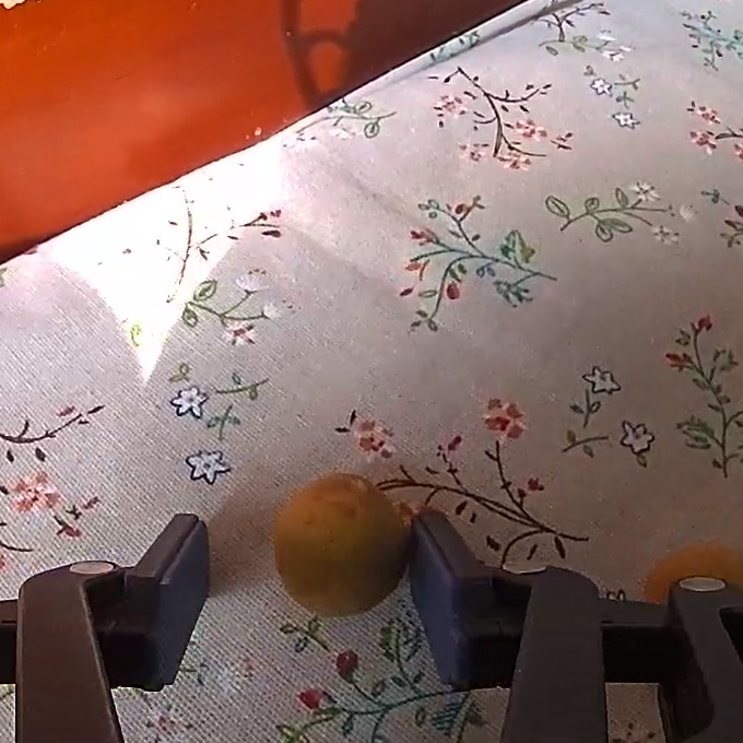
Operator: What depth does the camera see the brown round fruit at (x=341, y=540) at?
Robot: I'd estimate 0.151 m.
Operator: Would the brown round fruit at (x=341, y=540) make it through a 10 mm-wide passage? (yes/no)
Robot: no
